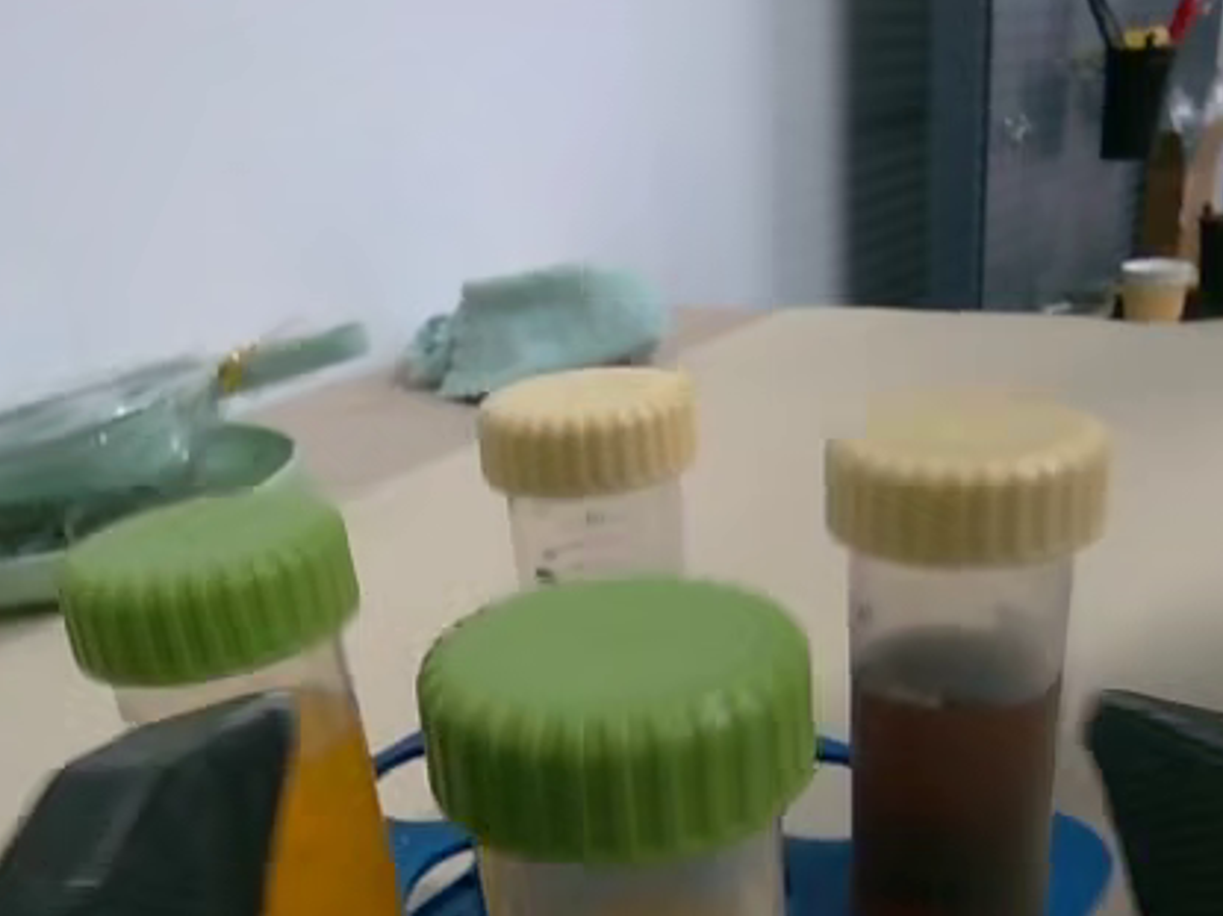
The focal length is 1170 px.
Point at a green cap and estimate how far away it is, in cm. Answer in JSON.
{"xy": [614, 723], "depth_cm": 9.1}
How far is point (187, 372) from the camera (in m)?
0.511
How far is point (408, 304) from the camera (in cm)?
81.2
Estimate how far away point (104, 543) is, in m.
0.137
